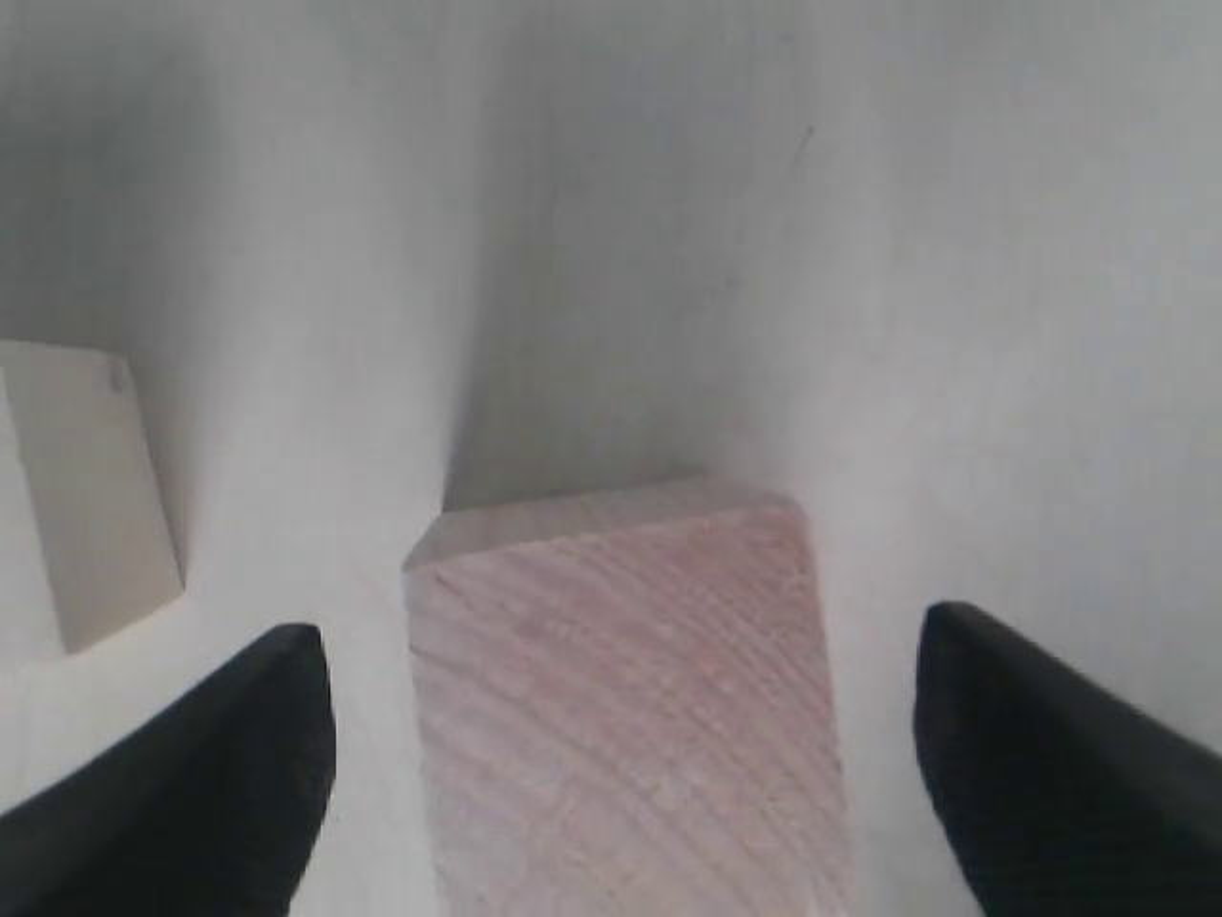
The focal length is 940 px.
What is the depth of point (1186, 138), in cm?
16.7
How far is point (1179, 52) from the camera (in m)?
0.167
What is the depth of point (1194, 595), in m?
0.166
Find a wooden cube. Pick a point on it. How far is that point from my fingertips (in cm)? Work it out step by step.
Where the fingertips would meet: pixel (620, 687), depth: about 12.0 cm
Wooden cube: pixel (621, 673), depth: about 10.8 cm
Forward = object depth - fingertip depth = 10.8 - 12.0 = -1.2 cm
Right of the fingertips: about 0.0 cm
Down from the fingertips: about -0.5 cm
Straight-line distance = sqrt(forward^2 + right^2 + down^2) = sqrt((-1.2)^2 + 0.0^2 + (-0.5)^2) = 1.3 cm
